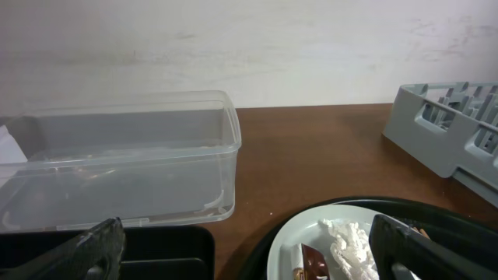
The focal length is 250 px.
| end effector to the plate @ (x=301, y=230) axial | 14.1 centimeters. |
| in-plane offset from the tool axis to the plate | Right 5.9 centimeters, then down 14.5 centimeters. |
